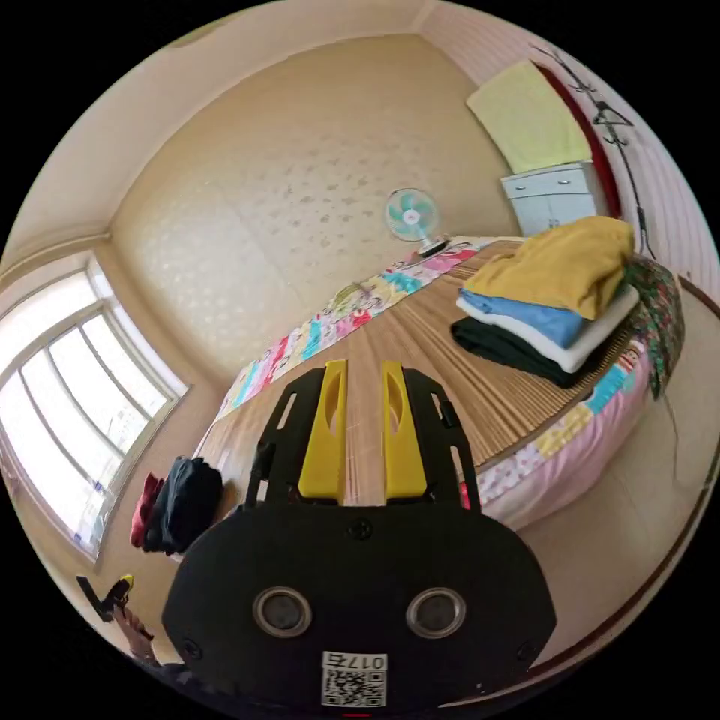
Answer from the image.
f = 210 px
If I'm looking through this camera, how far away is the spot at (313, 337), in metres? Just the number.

1.4

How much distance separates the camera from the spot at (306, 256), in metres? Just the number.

1.6

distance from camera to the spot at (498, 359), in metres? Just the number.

0.4

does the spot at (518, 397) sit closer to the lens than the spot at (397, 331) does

Yes.

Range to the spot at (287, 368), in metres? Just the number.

1.2

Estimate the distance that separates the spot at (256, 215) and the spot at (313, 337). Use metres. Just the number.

1.2

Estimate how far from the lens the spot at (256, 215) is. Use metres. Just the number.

1.3

